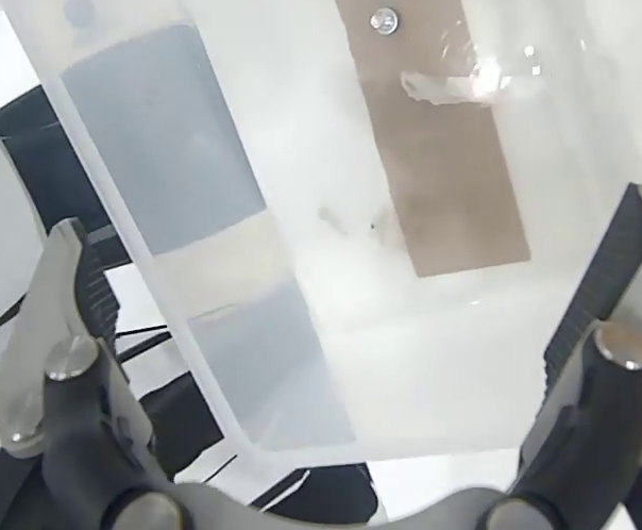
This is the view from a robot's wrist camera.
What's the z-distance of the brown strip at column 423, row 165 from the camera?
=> approx. 0.260 m
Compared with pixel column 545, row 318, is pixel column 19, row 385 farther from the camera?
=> no
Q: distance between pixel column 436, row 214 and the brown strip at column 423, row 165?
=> approx. 0.027 m
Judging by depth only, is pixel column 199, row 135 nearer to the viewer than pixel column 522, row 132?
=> no
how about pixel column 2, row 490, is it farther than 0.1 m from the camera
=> no
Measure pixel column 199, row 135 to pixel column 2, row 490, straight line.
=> approx. 0.235 m
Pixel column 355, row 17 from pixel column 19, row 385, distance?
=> approx. 0.221 m
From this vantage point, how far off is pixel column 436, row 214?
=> approx. 0.269 m
